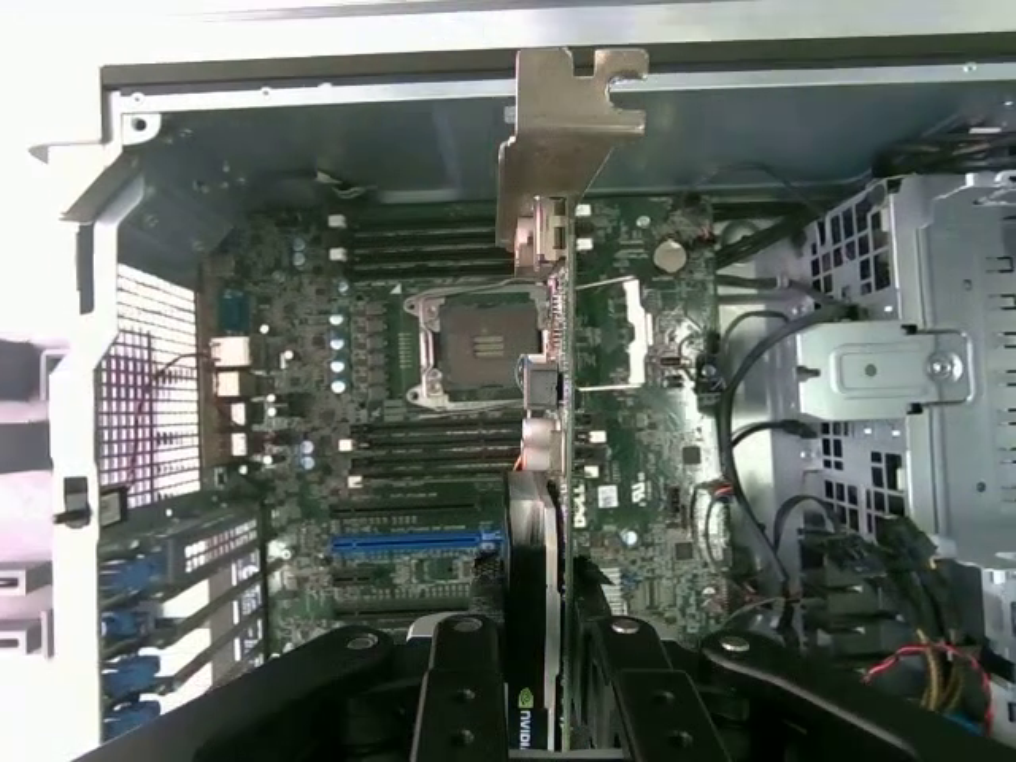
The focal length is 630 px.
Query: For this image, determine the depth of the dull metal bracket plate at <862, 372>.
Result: 0.305 m.
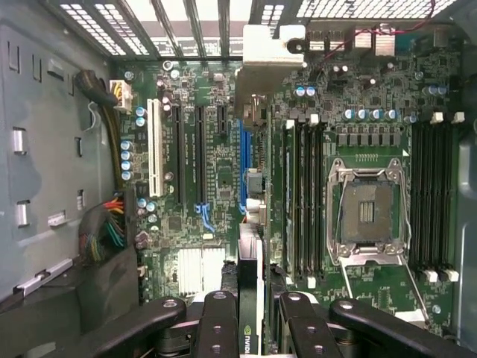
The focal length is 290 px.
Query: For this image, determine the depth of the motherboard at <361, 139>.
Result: 0.270 m.
